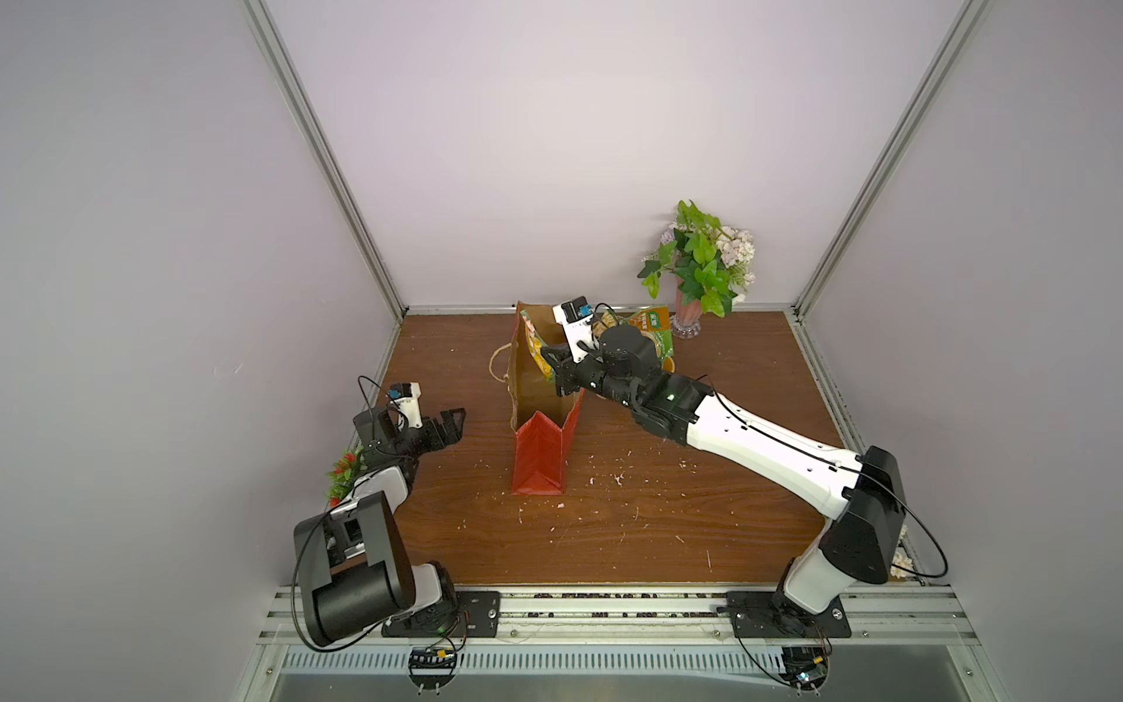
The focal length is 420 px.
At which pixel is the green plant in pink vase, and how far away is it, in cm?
(708, 259), 90.3 cm
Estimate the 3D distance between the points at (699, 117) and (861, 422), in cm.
85.4
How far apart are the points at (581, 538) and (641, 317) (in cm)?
53.1
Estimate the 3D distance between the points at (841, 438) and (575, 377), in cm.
72.1
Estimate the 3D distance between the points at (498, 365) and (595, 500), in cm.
34.7
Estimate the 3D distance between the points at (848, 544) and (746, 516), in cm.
44.8
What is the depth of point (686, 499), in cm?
88.3
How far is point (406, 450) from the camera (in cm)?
76.4
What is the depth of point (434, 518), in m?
0.869
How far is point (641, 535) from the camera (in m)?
0.838
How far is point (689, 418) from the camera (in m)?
0.521
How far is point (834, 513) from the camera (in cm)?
45.0
